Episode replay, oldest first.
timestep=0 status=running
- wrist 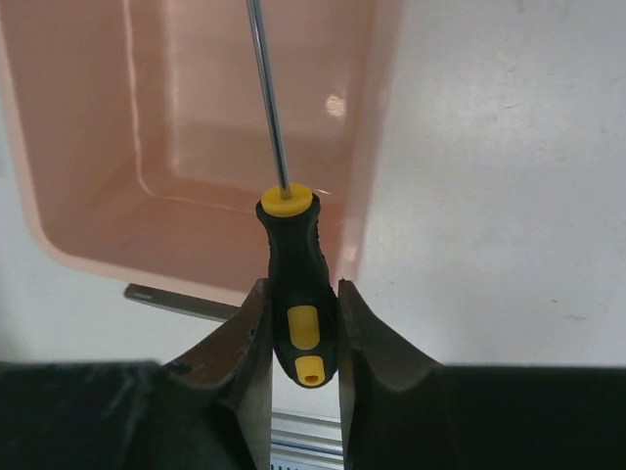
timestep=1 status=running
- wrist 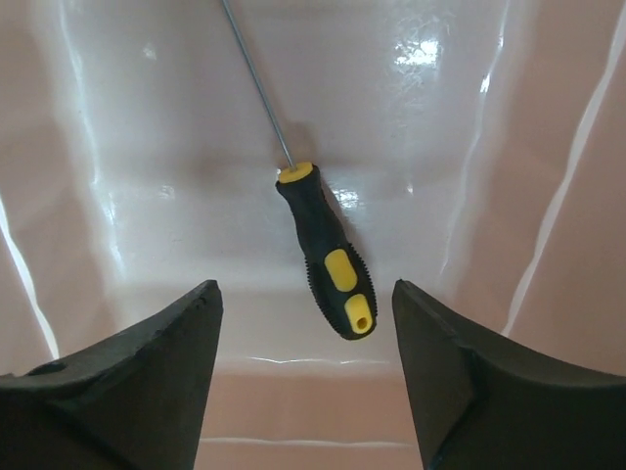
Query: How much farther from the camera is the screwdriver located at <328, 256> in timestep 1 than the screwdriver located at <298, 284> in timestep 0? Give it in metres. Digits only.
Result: 0.033
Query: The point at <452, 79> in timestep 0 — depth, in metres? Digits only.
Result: 0.316
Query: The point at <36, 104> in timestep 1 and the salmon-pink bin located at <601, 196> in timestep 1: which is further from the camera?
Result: point at <36, 104> in timestep 1
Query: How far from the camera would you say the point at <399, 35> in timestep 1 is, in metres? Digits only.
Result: 0.145
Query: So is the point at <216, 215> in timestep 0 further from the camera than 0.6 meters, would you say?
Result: No
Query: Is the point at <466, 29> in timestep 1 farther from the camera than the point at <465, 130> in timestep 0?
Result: No
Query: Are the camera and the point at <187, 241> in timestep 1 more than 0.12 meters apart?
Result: Yes
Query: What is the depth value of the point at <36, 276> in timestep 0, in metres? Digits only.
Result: 0.488
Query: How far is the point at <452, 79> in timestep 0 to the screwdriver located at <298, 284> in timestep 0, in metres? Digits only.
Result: 0.251
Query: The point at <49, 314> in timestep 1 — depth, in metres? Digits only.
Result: 0.169
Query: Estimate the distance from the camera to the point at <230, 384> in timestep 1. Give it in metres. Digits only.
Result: 0.215
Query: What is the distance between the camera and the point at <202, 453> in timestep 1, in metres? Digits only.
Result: 0.193
